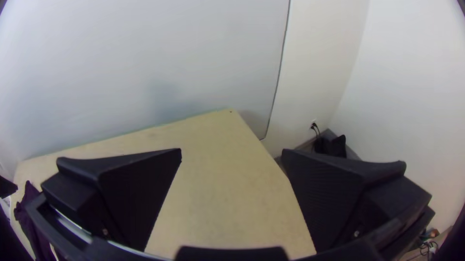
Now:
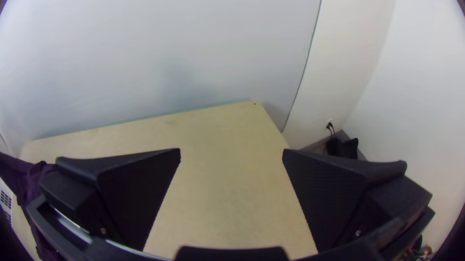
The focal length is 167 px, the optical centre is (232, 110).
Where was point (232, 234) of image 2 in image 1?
[214, 235]
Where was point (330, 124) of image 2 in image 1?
[314, 124]
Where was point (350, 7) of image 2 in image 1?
[322, 7]
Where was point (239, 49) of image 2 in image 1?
[211, 60]
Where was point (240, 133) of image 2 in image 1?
[216, 141]
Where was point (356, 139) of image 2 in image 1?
[343, 136]
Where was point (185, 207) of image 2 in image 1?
[168, 212]
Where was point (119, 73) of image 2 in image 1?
[102, 91]
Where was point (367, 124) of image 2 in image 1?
[352, 120]
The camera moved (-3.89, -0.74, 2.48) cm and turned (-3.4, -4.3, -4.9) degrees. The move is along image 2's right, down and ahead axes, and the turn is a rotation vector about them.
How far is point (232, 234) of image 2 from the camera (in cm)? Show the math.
Match in image 1: (214, 235)
Lens distortion: too large to triangulate
Estimated depth ≈ 27.7 cm
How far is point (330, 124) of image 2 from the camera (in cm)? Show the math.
Match in image 1: (314, 124)
Lens distortion: too large to triangulate
Estimated depth ≈ 125.7 cm
